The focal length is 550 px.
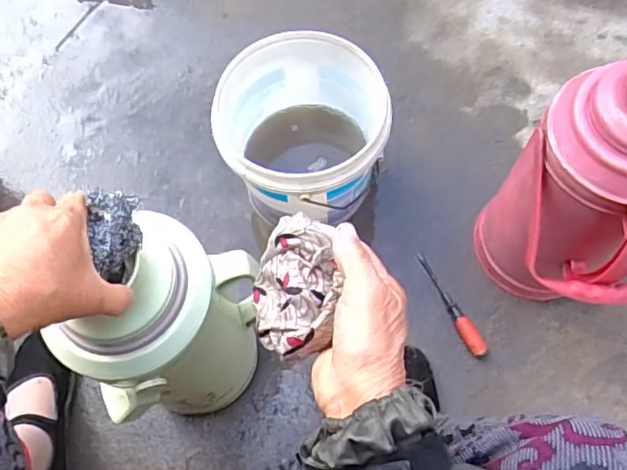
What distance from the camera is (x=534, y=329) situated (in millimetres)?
731

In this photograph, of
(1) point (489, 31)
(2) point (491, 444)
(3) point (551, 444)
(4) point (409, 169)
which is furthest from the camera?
(1) point (489, 31)

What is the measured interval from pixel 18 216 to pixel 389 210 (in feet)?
1.811

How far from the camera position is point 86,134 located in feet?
2.890

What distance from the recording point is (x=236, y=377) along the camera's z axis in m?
0.694

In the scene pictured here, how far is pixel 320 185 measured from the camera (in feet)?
2.097

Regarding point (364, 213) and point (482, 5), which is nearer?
point (364, 213)

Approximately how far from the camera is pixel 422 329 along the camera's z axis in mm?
750

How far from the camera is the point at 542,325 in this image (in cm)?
73.2

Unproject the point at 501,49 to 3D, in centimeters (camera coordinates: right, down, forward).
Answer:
(30.6, -30.3, 89.8)

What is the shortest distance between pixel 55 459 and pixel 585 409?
2.158 ft

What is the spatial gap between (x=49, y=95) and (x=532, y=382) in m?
0.853

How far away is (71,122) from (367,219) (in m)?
0.502

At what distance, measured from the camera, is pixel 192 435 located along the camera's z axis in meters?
0.711

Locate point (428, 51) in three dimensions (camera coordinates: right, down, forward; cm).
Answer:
(19.1, -30.4, 91.1)

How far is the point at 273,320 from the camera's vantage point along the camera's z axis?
0.359 metres

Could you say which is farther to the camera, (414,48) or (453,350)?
(414,48)

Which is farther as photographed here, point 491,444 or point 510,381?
point 510,381

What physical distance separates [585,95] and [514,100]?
38.4cm

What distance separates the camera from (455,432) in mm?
500

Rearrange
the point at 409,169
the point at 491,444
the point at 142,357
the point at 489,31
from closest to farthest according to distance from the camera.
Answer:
the point at 491,444
the point at 142,357
the point at 409,169
the point at 489,31

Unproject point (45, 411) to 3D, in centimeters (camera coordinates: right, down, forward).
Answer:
(-32.5, 21.4, 66.8)

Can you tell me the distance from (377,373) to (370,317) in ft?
0.101
